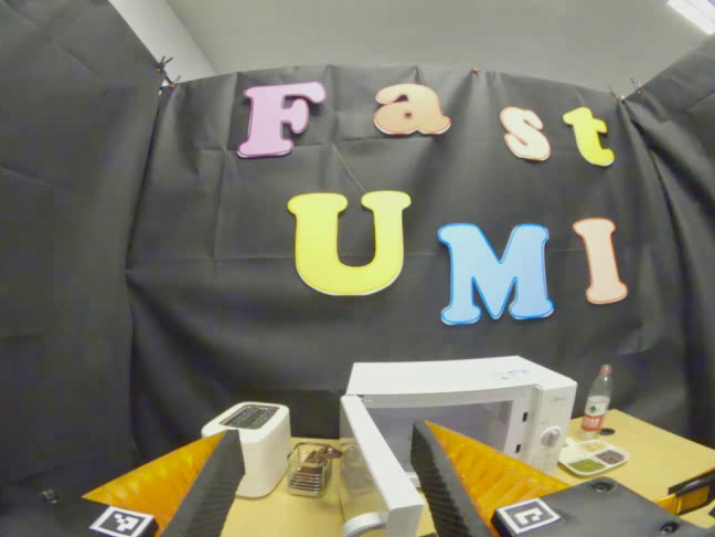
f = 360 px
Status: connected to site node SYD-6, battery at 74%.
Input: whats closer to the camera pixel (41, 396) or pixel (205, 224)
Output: pixel (41, 396)
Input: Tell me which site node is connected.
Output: The connected site node is SYD-6.
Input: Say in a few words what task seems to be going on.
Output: Opening or closing a microwave door
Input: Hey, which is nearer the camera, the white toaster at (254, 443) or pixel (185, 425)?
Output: the white toaster at (254, 443)
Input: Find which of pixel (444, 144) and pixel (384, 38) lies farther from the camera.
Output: pixel (384, 38)
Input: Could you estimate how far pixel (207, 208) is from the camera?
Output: ~1007 mm
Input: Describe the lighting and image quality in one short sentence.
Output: The scene is brightly and evenly lit, but the image is slightly soft and washed out.
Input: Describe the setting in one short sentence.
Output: It is an indoor space with a light wood-coloured tabletop in front of a black fabric backdrop.
